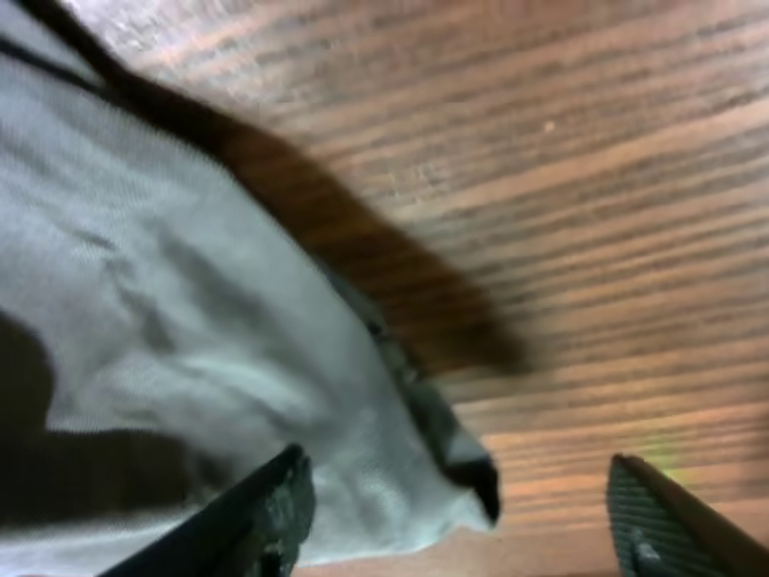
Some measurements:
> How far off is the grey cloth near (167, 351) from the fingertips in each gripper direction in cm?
Left: 5.2 centimetres, up: 2.2 centimetres, forward: 0.7 centimetres.
